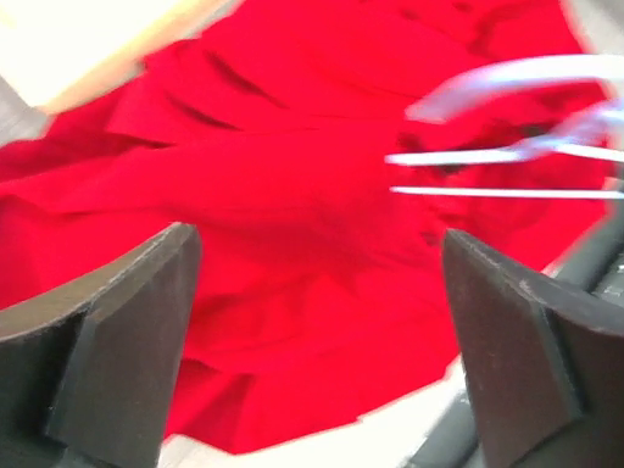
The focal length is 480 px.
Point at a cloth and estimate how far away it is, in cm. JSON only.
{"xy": [295, 339], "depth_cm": 32.9}
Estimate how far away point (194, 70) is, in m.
0.381
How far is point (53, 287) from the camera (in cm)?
33.8
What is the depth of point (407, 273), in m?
0.353
